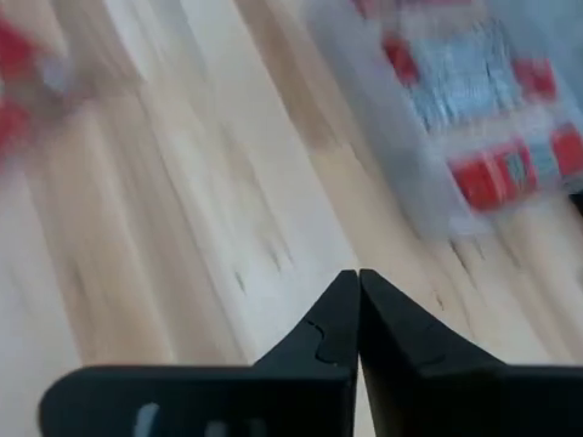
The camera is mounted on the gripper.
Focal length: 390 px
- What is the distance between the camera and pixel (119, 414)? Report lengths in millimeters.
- About 35 mm from the camera.
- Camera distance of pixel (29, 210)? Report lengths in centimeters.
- It's 23.3 cm away.
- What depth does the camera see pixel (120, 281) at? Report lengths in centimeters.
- 23.1 cm, roughly.
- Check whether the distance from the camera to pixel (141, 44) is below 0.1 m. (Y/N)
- N.
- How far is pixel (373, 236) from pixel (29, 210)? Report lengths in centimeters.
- Looks like 21.6 cm.
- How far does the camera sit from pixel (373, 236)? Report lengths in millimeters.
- Roughly 284 mm.
